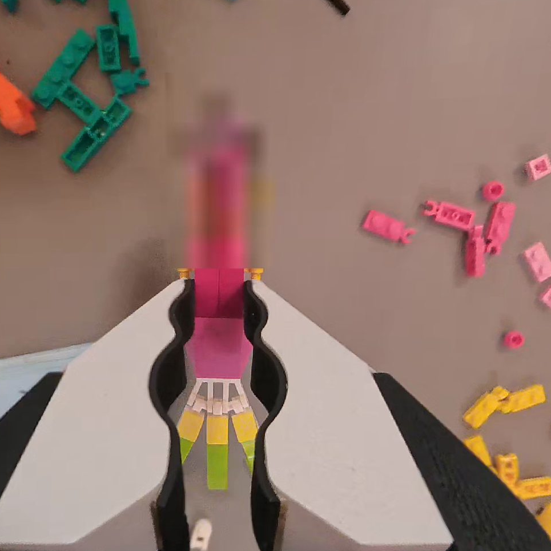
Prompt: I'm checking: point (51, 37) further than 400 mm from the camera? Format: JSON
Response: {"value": false}

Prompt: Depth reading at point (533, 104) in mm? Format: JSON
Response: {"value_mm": 218}

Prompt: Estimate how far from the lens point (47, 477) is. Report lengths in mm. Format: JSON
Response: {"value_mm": 66}

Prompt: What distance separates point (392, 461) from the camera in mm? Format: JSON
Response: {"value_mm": 76}

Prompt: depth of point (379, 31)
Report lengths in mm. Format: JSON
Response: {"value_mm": 205}

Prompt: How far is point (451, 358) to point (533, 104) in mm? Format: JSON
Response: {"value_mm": 112}

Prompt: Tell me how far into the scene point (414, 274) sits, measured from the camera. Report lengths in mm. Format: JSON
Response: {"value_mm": 215}

